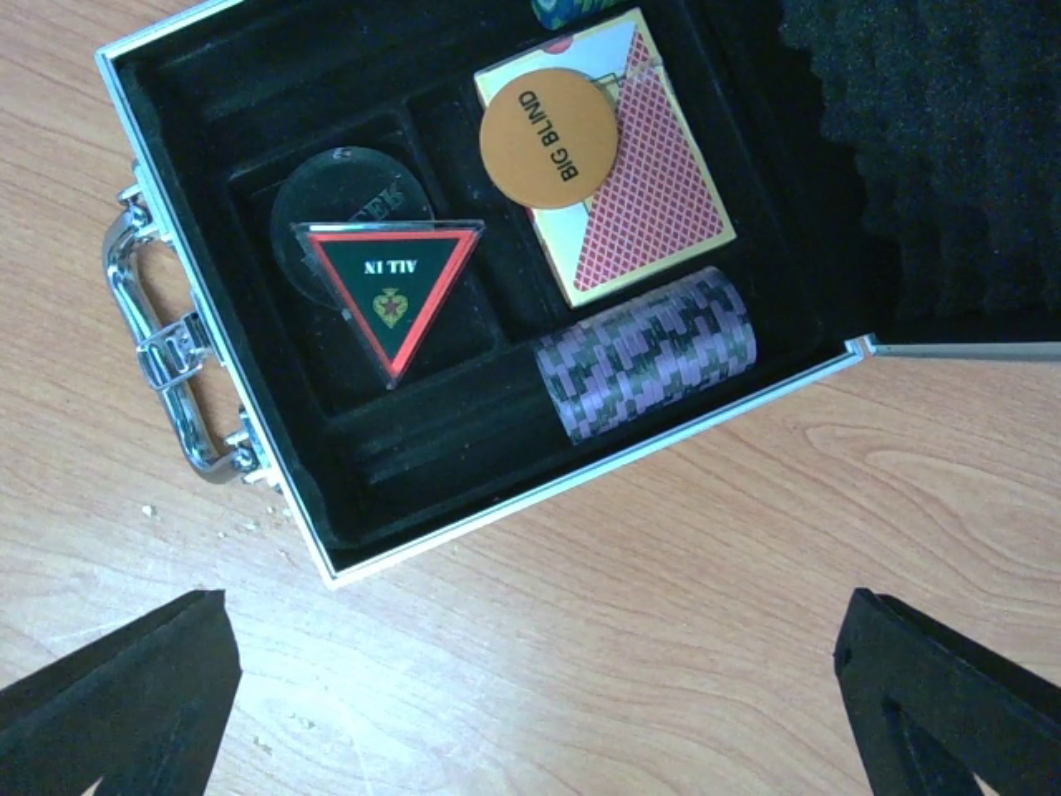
> How wide does the hand have to open to take the orange disc located at x=551, y=135? A rough figure will do.
I'd estimate 0.05 metres.
> Say how far the round disc located at x=340, y=183 is from the orange disc located at x=551, y=135. A rough figure will do.
Estimated: 0.08 metres.
> Please give distance of the black-red triangle located at x=392, y=292 from the card pack located at x=647, y=208. A rough figure will do.
Roughly 0.10 metres.
